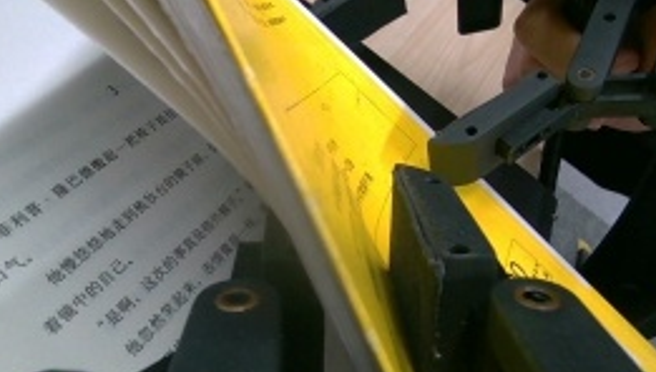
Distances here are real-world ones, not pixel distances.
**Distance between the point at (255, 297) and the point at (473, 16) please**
approximately 216 millimeters

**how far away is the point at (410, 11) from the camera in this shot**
approximately 368 millimeters

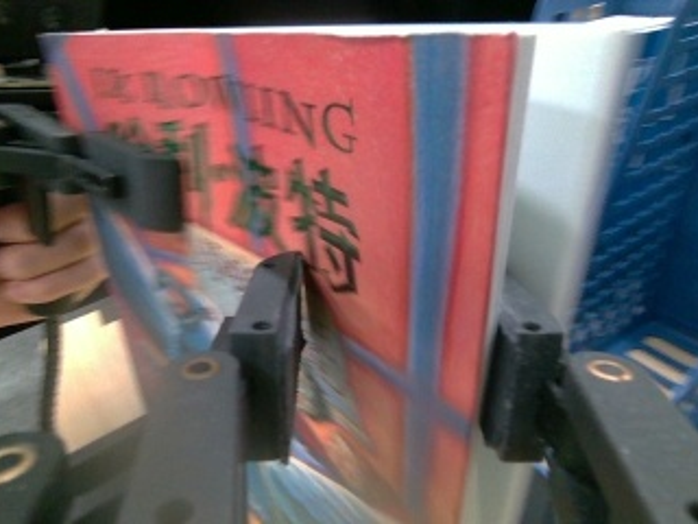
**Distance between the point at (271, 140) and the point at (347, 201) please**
approximately 24 millimeters

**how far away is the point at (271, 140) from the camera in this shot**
approximately 103 millimeters

